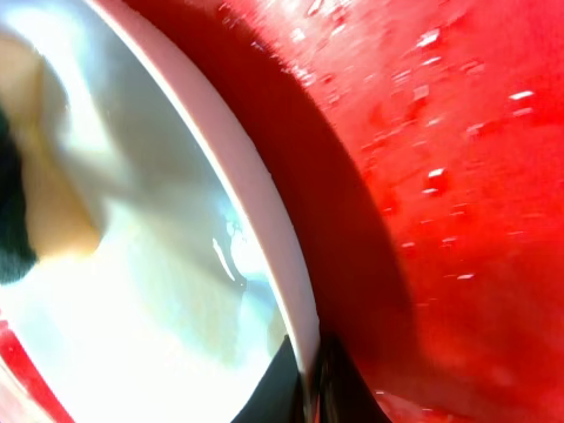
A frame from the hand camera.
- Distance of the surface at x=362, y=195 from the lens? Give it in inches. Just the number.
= 3.0
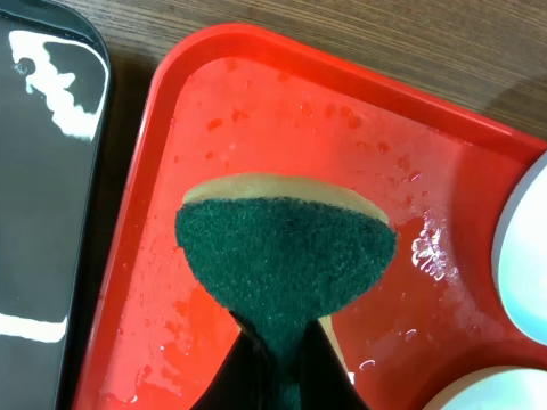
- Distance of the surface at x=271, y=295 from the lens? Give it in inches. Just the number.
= 3.1
